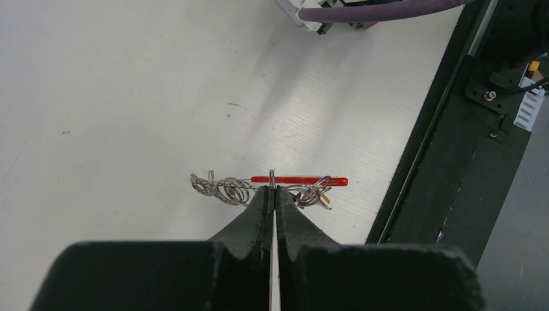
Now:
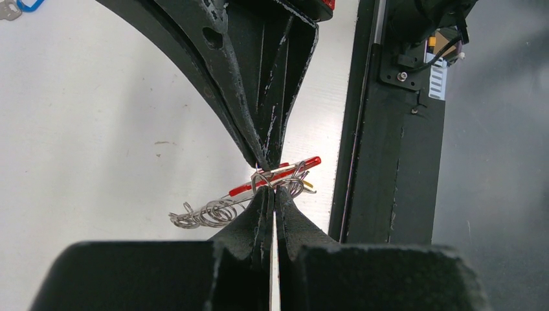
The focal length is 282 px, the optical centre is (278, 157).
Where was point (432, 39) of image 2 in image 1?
[534, 63]
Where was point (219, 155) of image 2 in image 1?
[283, 130]
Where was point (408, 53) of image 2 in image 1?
[504, 73]
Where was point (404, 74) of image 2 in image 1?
[493, 93]
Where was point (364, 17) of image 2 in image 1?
[464, 25]
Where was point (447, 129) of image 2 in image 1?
[525, 163]
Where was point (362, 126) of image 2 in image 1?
[431, 137]
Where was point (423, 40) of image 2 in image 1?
[525, 62]
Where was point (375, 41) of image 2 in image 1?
[469, 53]
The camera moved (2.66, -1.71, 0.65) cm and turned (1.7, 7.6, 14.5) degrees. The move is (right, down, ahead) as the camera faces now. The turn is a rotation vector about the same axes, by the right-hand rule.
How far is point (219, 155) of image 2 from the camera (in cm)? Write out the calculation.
In image 1: (283, 130)
Lens distortion: small
Corrected for the turn = (283, 130) rotated by (-1.7, -7.6, -14.5) degrees = (240, 143)
Disparity in x = 240 - 219 = 21 px
Pixels from centre = 240 - 278 = -38 px
Depth = (focal length * move right - pixels from centre * move ahead) / disparity = (282 * 2.66 - (-38) * 0.65) / 21 = (750.12 - (-24.7)) / 21 = 774.82 / 21 = 36.9 cm
